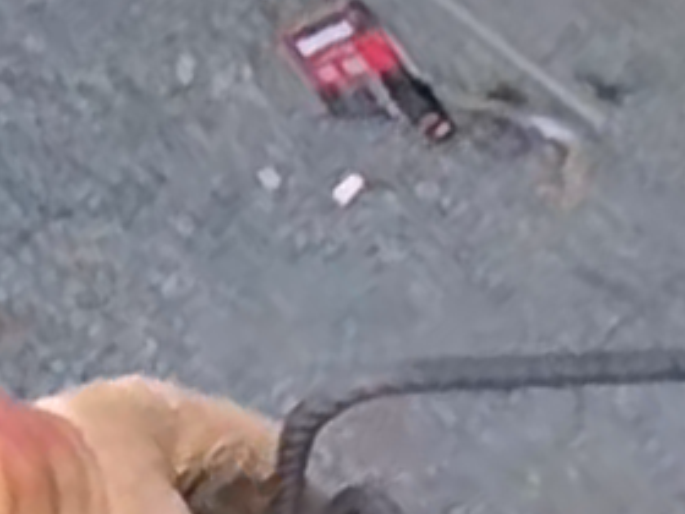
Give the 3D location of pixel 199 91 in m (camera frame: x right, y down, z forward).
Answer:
(-0.075, -0.087, 1.008)

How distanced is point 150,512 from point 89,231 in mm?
416

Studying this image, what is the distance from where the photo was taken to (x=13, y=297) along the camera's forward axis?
0.897m

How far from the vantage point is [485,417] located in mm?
880

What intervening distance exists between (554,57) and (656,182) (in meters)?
0.102

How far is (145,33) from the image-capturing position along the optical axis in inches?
40.66

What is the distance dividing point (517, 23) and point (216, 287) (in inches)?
10.24

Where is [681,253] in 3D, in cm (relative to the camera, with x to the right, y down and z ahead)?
(16.4, -0.1, 95.6)

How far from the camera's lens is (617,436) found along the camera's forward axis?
2.881 feet

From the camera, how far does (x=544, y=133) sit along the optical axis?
100.6 cm

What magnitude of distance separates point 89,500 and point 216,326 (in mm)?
373

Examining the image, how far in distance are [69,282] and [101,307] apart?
0.87 inches

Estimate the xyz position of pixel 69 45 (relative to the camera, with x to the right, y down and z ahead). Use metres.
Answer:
(-0.146, -0.114, 1.024)

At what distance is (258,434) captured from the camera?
574 millimetres

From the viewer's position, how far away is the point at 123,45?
1.025 m

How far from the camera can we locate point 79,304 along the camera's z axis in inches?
35.42

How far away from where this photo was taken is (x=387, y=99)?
1.001 m

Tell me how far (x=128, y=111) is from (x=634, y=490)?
330mm
